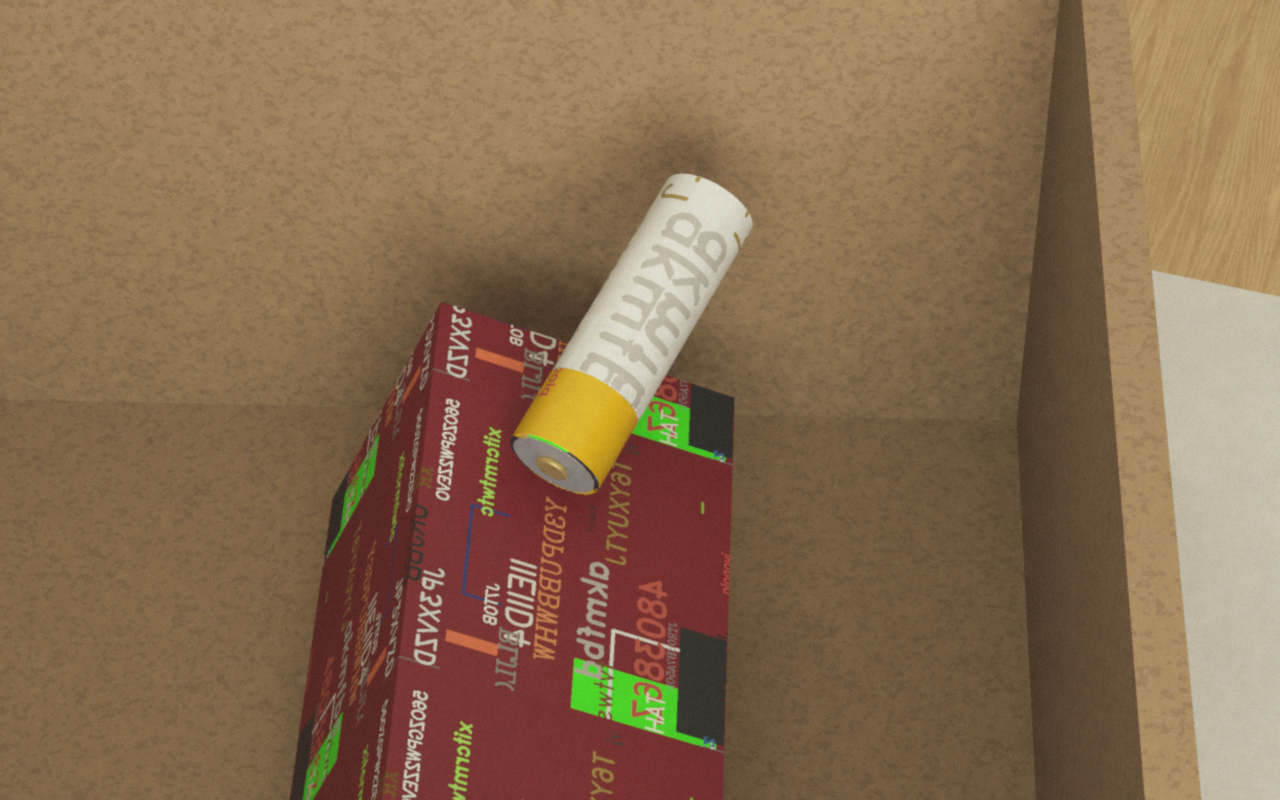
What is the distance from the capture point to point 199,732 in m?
0.745

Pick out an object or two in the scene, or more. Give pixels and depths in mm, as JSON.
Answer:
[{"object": "battery", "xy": [631, 334], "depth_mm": 677}]

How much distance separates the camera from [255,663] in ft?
2.489

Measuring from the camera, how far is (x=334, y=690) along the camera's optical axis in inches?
27.06

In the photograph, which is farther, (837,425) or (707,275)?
(837,425)

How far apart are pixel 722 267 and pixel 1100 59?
95mm

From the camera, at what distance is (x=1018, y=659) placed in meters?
0.756

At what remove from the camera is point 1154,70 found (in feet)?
7.359

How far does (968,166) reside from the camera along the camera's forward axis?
747mm

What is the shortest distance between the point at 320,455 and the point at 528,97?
0.386ft

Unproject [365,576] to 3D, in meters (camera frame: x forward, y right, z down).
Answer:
(0.693, -0.058, 0.037)

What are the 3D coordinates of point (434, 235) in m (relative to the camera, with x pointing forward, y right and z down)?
(0.770, -0.048, -0.039)

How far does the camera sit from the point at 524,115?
741mm

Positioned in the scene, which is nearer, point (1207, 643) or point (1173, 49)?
point (1207, 643)

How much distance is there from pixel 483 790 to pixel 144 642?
0.532ft

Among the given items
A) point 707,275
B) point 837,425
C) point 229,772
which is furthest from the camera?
point 837,425

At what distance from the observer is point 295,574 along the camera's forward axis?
77.7 centimetres

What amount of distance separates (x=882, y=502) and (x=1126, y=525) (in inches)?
8.99
